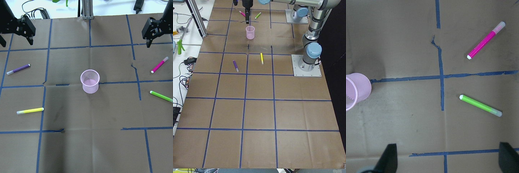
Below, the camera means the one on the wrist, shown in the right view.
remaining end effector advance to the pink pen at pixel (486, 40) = 309 mm
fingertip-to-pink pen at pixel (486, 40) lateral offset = right: 128 mm
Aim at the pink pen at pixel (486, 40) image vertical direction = up
